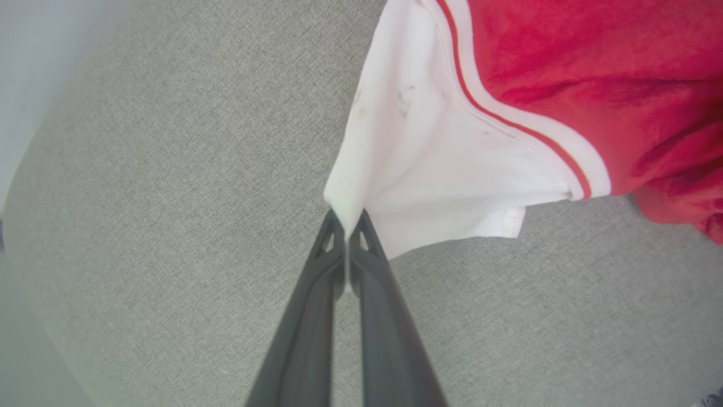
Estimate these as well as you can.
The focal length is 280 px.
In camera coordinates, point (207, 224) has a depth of 19.3 centimetres.
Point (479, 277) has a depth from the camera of 16.4 centimetres.
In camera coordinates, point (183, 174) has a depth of 19.5 centimetres.
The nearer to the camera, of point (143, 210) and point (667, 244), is point (667, 244).
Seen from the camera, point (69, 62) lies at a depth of 22.6 centimetres.
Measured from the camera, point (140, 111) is 20.4 centimetres away.
